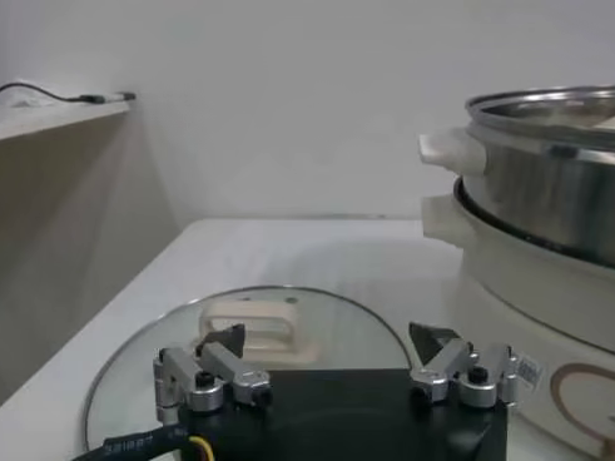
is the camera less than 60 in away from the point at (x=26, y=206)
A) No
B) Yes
B) Yes
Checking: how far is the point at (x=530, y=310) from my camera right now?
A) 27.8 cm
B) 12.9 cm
A) 27.8 cm
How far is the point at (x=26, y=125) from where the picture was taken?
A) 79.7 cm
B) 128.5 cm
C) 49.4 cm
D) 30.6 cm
C) 49.4 cm
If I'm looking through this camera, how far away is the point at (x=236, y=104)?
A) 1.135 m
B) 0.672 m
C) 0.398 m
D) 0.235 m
B) 0.672 m
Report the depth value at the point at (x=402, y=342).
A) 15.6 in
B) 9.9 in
A) 15.6 in
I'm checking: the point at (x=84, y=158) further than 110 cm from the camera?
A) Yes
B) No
B) No
